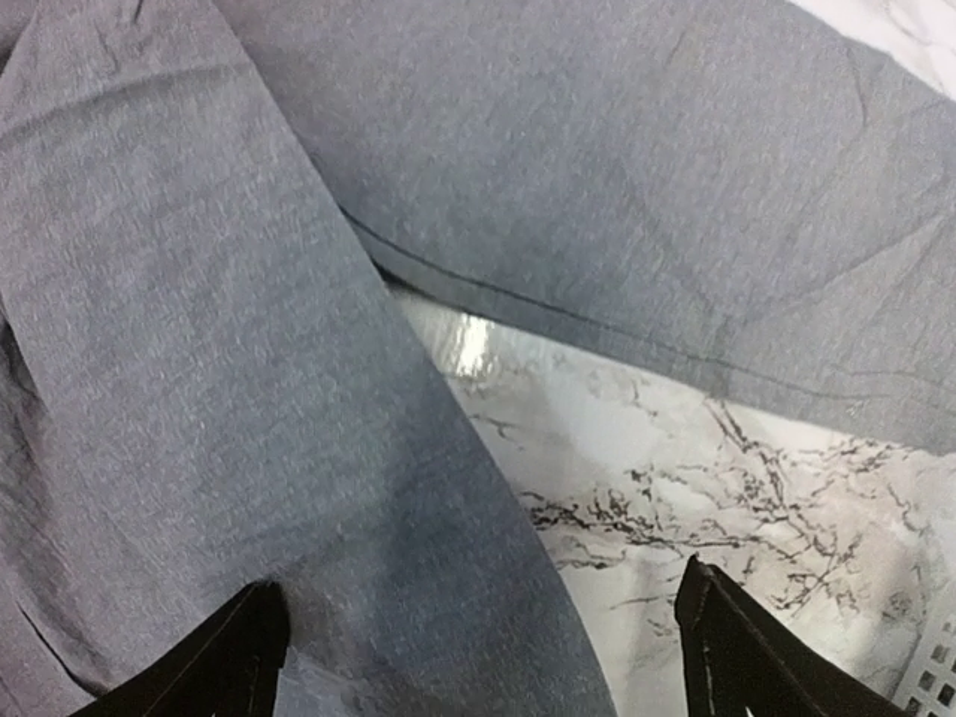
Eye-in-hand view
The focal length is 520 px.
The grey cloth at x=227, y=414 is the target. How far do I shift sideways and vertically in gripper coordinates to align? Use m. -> 0.057 left, 0.026 up
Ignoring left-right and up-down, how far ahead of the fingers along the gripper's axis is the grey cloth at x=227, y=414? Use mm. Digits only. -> 34
